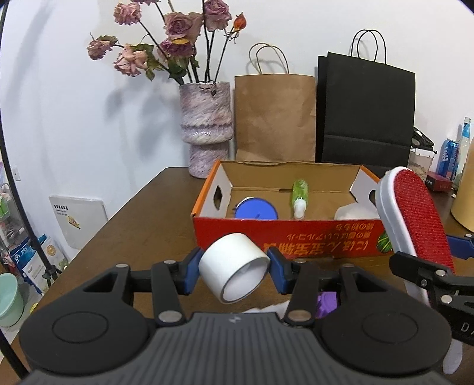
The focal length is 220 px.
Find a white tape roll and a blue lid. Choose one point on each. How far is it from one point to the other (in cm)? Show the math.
White tape roll: at (233, 266), depth ~ 12.0 cm
Blue lid: at (256, 208), depth ~ 34.0 cm
Offset across the image ~ 3.9 cm
Depth offset = 34.0 - 12.0 = 22.0 cm
Total distance = sqrt(offset across the image**2 + depth offset**2) = sqrt(3.9**2 + 22.0**2) = 22.3 cm
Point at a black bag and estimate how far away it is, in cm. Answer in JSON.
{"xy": [366, 112], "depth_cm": 42.4}
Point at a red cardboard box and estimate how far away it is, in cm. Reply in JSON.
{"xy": [284, 237], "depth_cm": 26.9}
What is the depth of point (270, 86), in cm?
48.6
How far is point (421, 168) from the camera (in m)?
0.453
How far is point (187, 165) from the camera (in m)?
0.671
